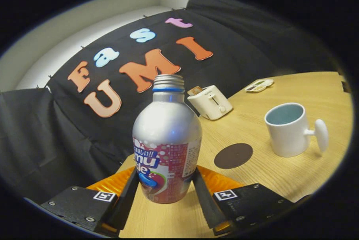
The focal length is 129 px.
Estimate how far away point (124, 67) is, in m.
0.75
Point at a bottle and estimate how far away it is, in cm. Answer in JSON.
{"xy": [167, 141], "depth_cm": 9.4}
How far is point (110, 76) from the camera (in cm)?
77.1
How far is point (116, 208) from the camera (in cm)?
6.5
